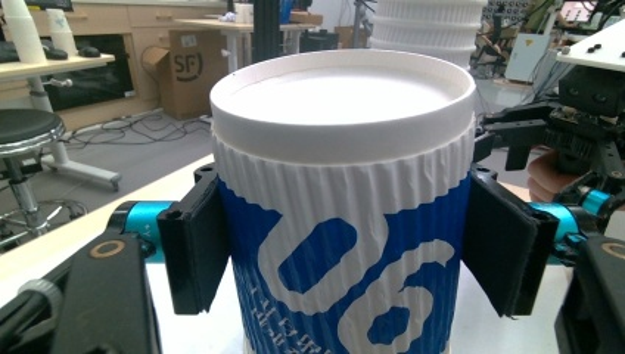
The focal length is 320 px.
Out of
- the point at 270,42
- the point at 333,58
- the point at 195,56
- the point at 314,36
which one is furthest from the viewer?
the point at 314,36

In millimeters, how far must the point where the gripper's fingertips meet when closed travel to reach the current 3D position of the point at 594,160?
237

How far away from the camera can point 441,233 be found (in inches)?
2.89

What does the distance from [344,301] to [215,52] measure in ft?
9.01

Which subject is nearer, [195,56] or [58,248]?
[58,248]

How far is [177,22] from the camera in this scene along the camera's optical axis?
2.20 metres

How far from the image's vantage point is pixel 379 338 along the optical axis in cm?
7.7

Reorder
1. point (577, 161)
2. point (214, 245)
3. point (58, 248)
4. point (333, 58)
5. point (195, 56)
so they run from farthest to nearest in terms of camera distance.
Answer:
point (195, 56) → point (58, 248) → point (577, 161) → point (333, 58) → point (214, 245)

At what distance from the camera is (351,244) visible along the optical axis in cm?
6.6

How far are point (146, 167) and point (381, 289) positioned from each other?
6.635ft

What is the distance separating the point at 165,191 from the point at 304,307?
455mm

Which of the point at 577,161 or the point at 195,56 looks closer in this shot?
the point at 577,161

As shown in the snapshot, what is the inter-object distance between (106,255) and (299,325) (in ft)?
0.15

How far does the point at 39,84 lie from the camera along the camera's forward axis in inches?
58.26

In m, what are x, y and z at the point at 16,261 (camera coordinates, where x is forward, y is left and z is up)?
(0.338, 0.314, -0.090)

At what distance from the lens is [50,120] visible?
1.01m

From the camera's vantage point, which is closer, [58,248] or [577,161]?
[577,161]

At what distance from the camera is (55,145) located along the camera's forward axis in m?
1.65

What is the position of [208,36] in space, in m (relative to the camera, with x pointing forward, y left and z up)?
(2.422, 0.792, 1.071)

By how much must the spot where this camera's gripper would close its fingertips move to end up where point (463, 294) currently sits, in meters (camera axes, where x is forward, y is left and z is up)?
(0.221, -0.149, -0.116)

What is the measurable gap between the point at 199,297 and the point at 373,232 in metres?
0.05

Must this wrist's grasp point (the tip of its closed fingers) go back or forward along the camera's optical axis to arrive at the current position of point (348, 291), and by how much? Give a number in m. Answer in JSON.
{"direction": "back", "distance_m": 0.043}

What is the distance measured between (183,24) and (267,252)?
249.3cm

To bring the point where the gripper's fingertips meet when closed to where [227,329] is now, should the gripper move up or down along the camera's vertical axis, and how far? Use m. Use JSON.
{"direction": "down", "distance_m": 0.128}

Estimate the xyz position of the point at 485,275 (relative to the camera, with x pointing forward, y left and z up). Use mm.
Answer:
(86, -47, -26)

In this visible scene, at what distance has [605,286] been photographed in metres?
0.06

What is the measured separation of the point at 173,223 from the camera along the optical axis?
0.241 ft
